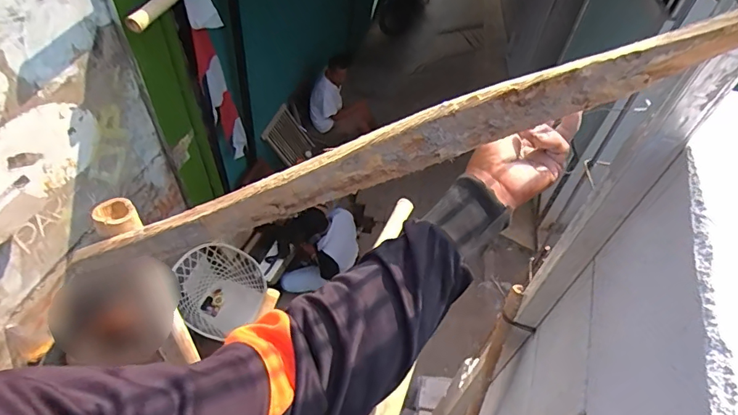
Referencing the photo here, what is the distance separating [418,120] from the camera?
15.43 inches

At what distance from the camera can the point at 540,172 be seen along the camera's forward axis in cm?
44.0

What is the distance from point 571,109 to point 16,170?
6.075 feet

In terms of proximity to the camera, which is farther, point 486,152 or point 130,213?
point 130,213

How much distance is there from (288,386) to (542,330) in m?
0.489

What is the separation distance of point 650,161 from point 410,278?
0.246 meters

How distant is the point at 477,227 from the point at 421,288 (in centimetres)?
8.3

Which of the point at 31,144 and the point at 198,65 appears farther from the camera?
the point at 198,65

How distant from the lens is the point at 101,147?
6.494 ft

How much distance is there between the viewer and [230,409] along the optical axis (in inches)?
11.26

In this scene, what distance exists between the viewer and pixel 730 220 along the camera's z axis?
34.5cm

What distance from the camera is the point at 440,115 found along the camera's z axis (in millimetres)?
382

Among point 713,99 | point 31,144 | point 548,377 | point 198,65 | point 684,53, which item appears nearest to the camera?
point 684,53

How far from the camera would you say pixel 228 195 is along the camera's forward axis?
0.516 metres

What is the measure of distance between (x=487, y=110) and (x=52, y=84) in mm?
1750

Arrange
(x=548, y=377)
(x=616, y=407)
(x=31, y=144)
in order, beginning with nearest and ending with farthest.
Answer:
(x=616, y=407), (x=548, y=377), (x=31, y=144)

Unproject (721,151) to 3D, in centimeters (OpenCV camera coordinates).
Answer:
(30.0, -4.8, 38.8)

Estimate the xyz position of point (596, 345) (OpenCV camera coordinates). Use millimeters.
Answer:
(228, 137, 467)

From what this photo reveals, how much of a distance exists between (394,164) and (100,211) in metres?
0.434

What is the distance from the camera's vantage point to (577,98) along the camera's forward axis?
345mm

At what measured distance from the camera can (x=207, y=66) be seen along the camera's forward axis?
2.198m

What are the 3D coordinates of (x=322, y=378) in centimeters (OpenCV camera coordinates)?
(-3.4, 12.4, 34.6)

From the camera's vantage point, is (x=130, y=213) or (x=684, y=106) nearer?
(x=684, y=106)
